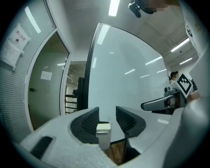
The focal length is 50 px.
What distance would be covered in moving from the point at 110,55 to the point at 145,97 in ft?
0.989

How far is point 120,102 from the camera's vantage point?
0.201 metres

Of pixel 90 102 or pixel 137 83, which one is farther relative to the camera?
pixel 137 83

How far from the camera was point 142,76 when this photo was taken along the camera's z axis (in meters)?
0.260

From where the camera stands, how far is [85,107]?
0.162 metres

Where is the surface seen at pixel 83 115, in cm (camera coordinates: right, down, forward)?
(-3.4, 4.9, 6.4)

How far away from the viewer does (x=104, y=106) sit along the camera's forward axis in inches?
7.18

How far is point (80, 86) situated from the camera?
16.4 cm

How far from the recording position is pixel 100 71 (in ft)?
0.661

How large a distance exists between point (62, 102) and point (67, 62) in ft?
4.004

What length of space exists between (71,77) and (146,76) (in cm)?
440.7

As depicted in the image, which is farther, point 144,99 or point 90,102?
point 144,99

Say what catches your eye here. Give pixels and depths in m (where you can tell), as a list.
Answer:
- box (104, 139)
- eraser (103, 128): 0.111 m

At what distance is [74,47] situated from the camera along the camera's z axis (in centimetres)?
139.6

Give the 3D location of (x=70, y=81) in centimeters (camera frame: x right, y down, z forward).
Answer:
(-278.3, -17.2, 341.5)

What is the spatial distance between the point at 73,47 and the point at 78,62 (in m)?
0.574

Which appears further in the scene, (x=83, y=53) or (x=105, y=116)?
(x=83, y=53)

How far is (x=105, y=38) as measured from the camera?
24.9 cm
